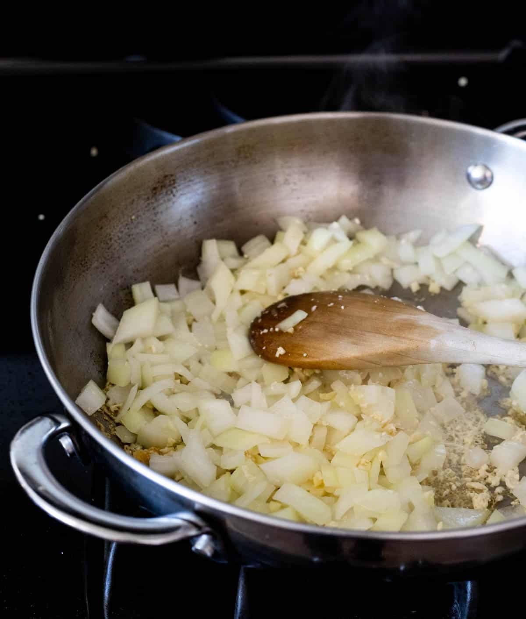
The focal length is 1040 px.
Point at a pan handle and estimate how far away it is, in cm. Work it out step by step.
Pixel: (80, 509)
Edge pixels: (12, 448), (208, 537)
Span in pixels = √((208 - 12)² + (537 - 448)²) = 215 px
True span ≈ 8.2 cm
Depth = focal length · true span / span in pixels = 1040 · 8.2 / 215 = 39.7 cm
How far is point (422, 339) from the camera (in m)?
0.510
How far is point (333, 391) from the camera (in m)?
0.522
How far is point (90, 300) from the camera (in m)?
0.532
